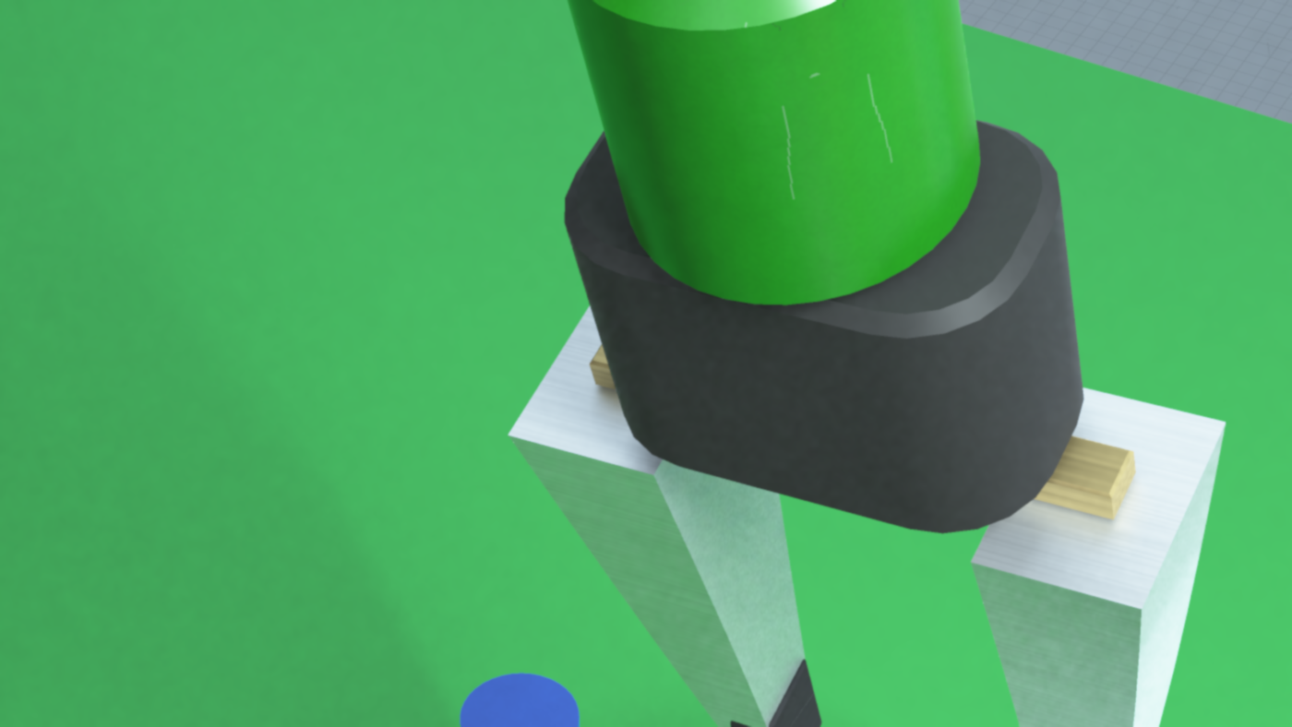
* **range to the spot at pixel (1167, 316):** 1.019 metres
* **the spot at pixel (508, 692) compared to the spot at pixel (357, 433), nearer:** the spot at pixel (508, 692)
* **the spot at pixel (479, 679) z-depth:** 0.877 metres
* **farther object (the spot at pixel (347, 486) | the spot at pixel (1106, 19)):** the spot at pixel (1106, 19)
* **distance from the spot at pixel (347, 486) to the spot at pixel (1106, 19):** 1.861 metres
